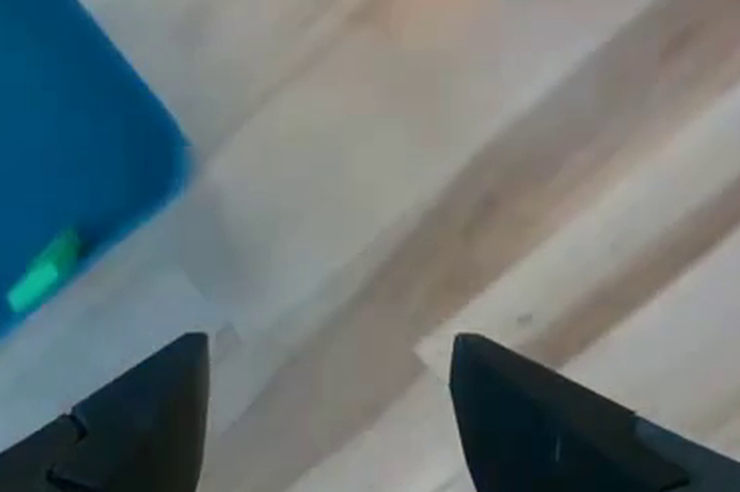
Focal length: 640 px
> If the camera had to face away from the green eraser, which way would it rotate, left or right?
right
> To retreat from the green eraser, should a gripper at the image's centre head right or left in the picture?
right
